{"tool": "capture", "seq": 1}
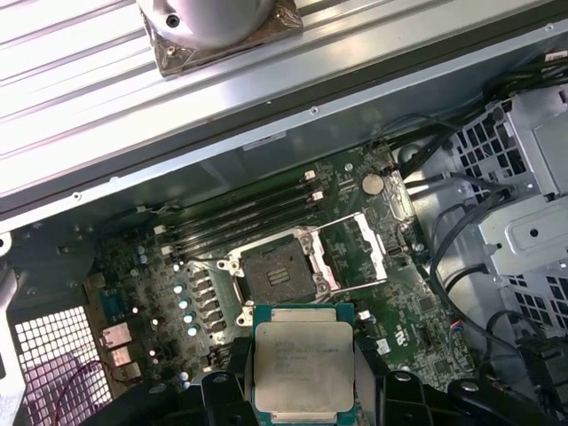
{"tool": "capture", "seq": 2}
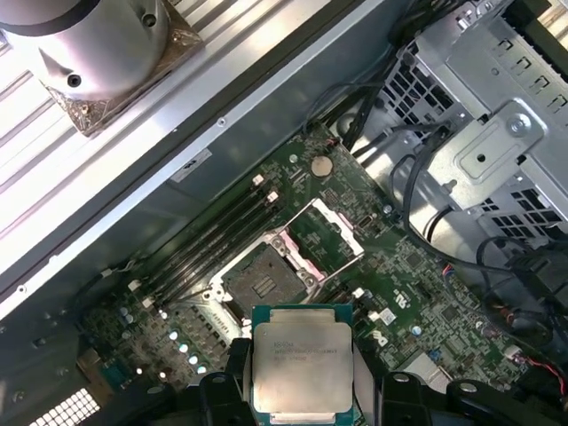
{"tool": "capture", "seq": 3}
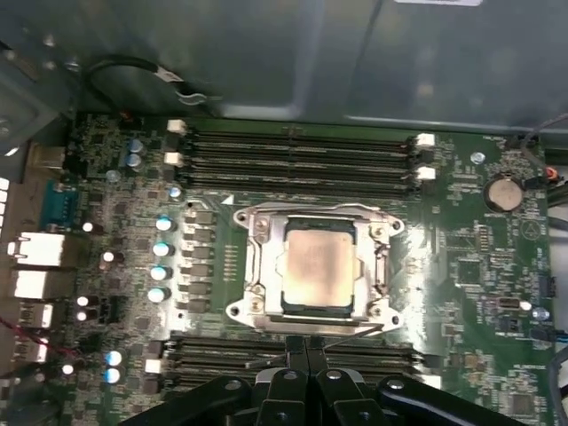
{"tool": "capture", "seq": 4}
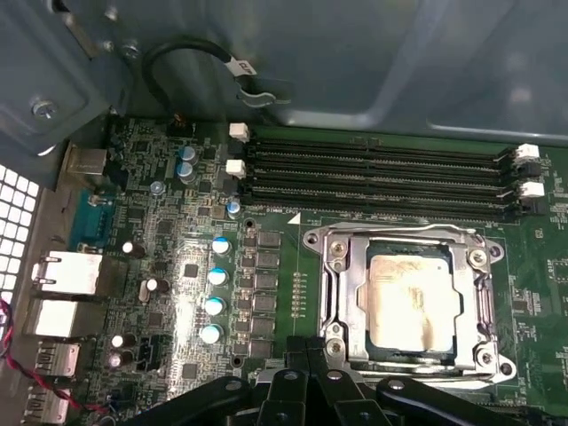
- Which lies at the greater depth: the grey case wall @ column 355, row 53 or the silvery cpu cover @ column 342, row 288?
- Checking the grey case wall @ column 355, row 53 against the silvery cpu cover @ column 342, row 288, the farther from the camera turns out to be the silvery cpu cover.
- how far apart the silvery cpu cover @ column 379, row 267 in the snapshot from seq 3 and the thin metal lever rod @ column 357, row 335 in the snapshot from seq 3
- The distance separating the silvery cpu cover @ column 379, row 267 in the snapshot from seq 3 and the thin metal lever rod @ column 357, row 335 in the snapshot from seq 3 is roughly 4.1 cm.
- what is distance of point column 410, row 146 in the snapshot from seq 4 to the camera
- The distance between the lens and point column 410, row 146 in the snapshot from seq 4 is 19.2 cm.
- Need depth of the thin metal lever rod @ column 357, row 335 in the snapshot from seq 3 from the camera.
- The thin metal lever rod @ column 357, row 335 in the snapshot from seq 3 has a depth from the camera of 20.3 cm.
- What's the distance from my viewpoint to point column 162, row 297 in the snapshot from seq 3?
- Point column 162, row 297 in the snapshot from seq 3 is at a depth of 20.0 cm.
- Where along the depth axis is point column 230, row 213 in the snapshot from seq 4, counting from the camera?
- In camera coordinates, point column 230, row 213 in the snapshot from seq 4 has a depth of 17.9 cm.
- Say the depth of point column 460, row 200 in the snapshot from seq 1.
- In camera coordinates, point column 460, row 200 in the snapshot from seq 1 has a depth of 34.7 cm.
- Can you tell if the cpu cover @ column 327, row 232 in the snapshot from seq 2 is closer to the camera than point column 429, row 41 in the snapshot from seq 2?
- No
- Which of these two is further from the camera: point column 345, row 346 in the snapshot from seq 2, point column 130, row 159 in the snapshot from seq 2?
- Ranking point column 345, row 346 in the snapshot from seq 2 and point column 130, row 159 in the snapshot from seq 2 by depth, the farther comes out as point column 130, row 159 in the snapshot from seq 2.
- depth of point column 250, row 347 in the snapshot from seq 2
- The depth of point column 250, row 347 in the snapshot from seq 2 is 15.0 cm.
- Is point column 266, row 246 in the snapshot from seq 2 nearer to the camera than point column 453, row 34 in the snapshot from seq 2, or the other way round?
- Between point column 453, row 34 in the snapshot from seq 2 and point column 266, row 246 in the snapshot from seq 2, the lens is nearest to point column 453, row 34 in the snapshot from seq 2.
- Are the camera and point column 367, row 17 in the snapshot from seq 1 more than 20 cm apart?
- Yes
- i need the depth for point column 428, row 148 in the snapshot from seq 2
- Point column 428, row 148 in the snapshot from seq 2 is at a depth of 26.3 cm.
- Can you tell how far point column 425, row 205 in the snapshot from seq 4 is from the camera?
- The distance between the camera and point column 425, row 205 in the snapshot from seq 4 comes out to 18.3 cm.
